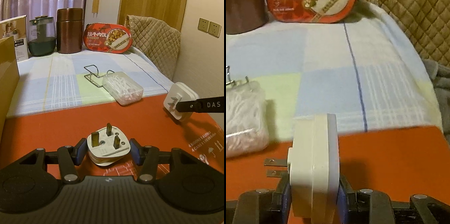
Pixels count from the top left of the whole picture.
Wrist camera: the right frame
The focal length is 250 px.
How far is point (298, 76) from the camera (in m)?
0.343
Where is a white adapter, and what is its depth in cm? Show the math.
Pixel: (315, 167)
Edges: (287, 170), (339, 169)
Apparent size = √((339 − 287)² + (170 − 169)²) = 52 px
Physical size ≈ 2.7 cm
Depth = focal length × physical size / apparent size = 250 × 2.7 / 52 = 13.0 cm
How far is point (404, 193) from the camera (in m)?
0.189
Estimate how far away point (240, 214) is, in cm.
7.7
